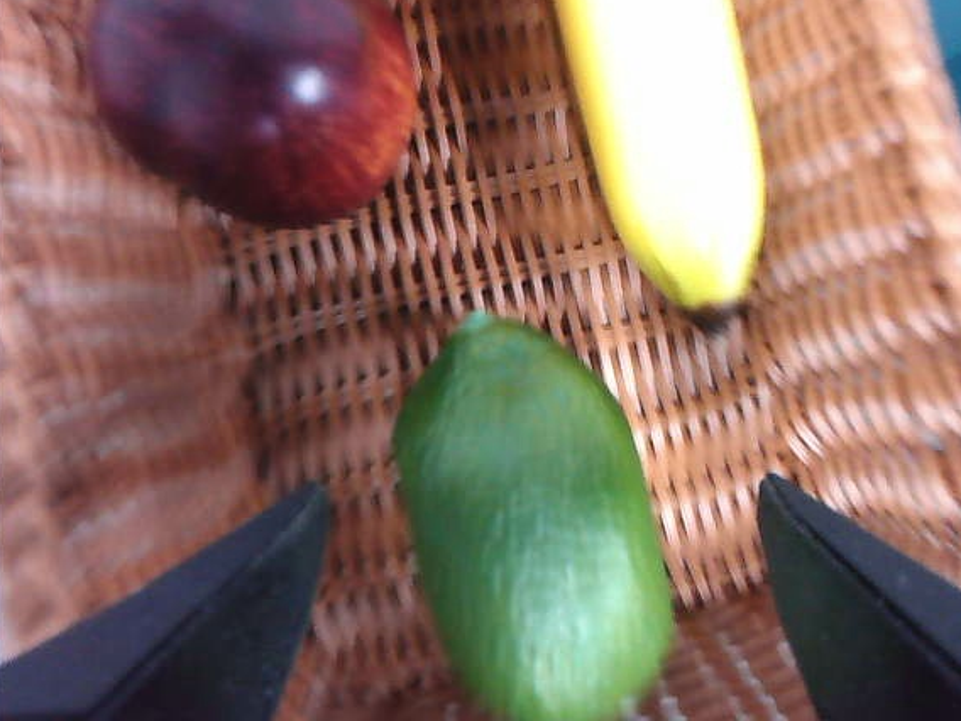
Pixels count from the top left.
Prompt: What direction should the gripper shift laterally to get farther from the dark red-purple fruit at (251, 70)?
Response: Right

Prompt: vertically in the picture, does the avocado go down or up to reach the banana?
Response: Up

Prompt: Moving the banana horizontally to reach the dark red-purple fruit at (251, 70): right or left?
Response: Left

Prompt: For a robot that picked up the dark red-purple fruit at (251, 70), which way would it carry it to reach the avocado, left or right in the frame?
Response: Right

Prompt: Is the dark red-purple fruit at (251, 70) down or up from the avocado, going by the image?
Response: Up

